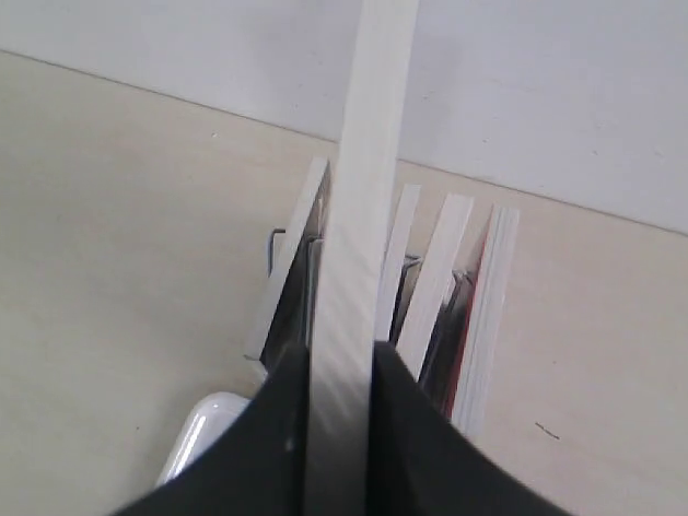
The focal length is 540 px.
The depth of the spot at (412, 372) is 12.0 in.
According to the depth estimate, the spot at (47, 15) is 23.6 in from the camera.
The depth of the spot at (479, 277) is 12.8 in.
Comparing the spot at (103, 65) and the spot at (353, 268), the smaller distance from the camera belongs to the spot at (353, 268).
